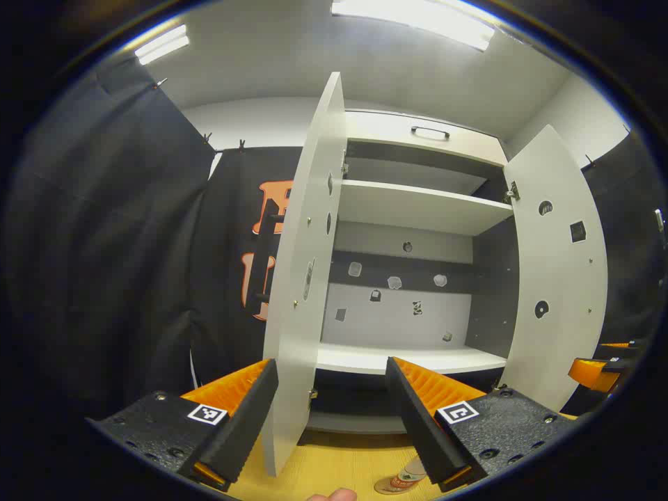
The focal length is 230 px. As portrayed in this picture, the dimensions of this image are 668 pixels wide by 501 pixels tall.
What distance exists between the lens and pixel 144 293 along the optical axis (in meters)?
0.56

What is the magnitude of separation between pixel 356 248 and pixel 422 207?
261 mm

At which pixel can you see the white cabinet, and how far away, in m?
(417, 208), 0.566 m

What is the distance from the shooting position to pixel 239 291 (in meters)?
0.88

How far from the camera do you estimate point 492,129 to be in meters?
1.55

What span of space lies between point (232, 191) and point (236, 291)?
553 millimetres

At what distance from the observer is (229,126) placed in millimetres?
1619

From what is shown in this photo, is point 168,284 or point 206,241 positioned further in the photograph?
point 206,241

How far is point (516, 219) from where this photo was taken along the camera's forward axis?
0.42 m

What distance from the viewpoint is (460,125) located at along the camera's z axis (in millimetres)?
506

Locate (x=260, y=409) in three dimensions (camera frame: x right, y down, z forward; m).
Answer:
(-0.042, 0.103, 0.091)

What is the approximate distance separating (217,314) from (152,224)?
20.31 inches

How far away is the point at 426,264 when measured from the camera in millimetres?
687

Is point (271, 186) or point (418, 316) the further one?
point (271, 186)

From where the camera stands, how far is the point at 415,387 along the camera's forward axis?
96mm

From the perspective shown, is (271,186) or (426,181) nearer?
(426,181)

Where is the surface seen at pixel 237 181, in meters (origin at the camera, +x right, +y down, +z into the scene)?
(-0.489, -0.397, 1.009)

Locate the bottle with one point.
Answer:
[403,480]

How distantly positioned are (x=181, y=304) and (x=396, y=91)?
239.7 centimetres
